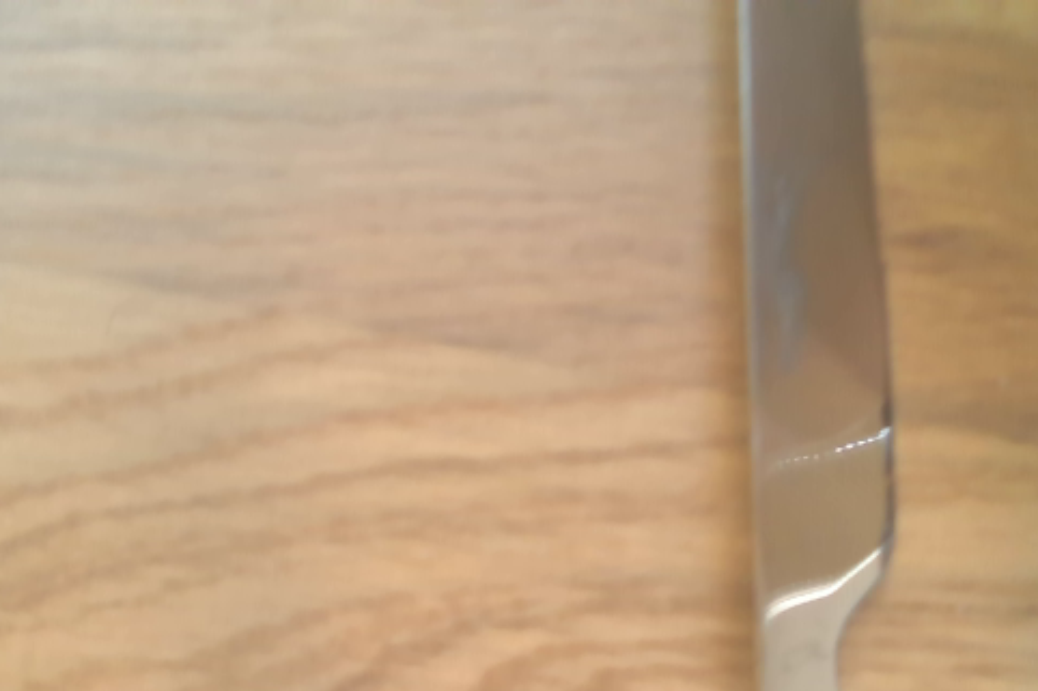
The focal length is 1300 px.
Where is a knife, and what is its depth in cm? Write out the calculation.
Location: (812, 270)
Opposite edges: (756, 516), (891, 516)
Span in pixels = 891 - 756 = 135 px
Real span ~ 1.6 cm
Distance = focal length * real span / span in pixels = 1300 * 1.6 / 135 = 15.4 cm
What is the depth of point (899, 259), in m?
0.156
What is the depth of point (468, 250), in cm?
15.3
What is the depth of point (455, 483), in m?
0.151
